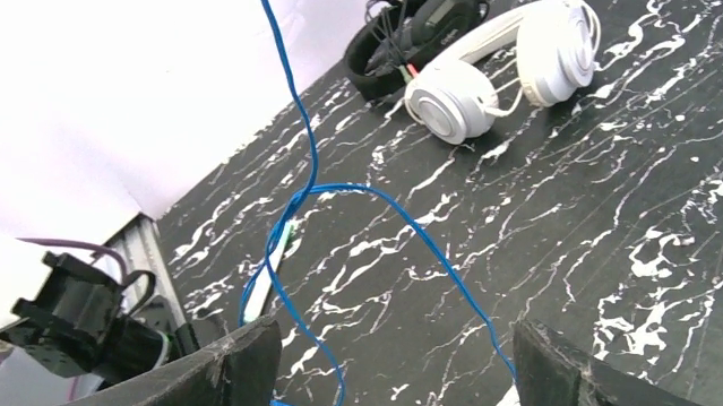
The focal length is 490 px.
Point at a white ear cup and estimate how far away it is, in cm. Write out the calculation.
Pixel: (449, 94)
Edges: (423, 71), (487, 129)
Span in pixels = sqrt((487 - 423)^2 + (129 - 71)^2) = 86 px
True span: about 8.0 cm
Distance from the camera = focal length * true span / span in pixels = 490 * 8.0 / 86 = 45.6 cm
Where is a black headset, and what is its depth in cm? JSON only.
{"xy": [440, 27], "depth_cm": 54.5}
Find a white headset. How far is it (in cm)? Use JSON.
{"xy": [553, 29], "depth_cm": 41.3}
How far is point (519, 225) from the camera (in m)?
0.405
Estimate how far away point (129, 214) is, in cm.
70.5
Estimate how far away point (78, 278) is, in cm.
41.6
